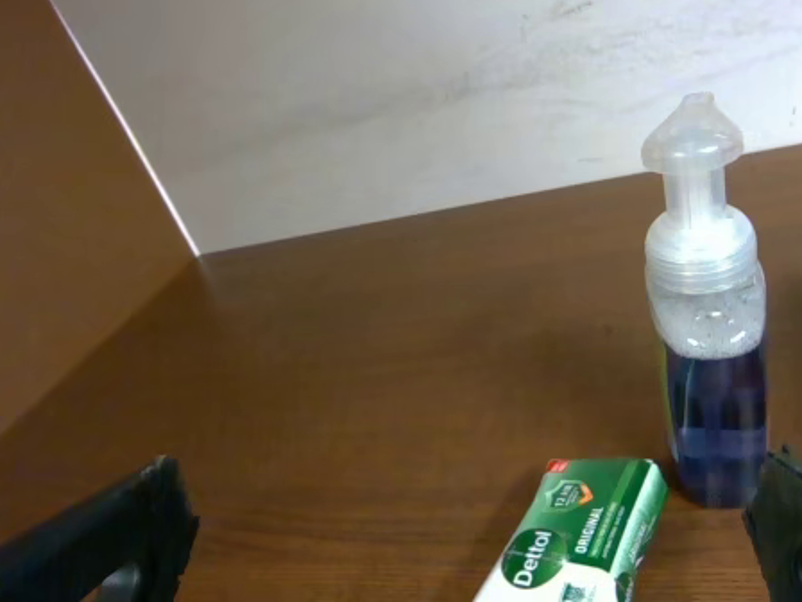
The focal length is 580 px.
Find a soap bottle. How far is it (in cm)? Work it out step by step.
Location: (702, 267)
Opposite edges: (652, 309), (765, 292)
Span in pixels = sqrt((765 - 652)^2 + (309 - 292)^2) = 114 px
Physical span ≈ 4.2 cm
Distance from the camera = focal length * physical span / span in pixels = 580 * 4.2 / 114 = 21.4 cm
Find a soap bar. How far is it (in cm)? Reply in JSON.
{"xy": [571, 558], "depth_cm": 21.9}
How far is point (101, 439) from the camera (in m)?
0.448
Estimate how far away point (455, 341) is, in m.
0.434
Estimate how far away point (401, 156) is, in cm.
63.4
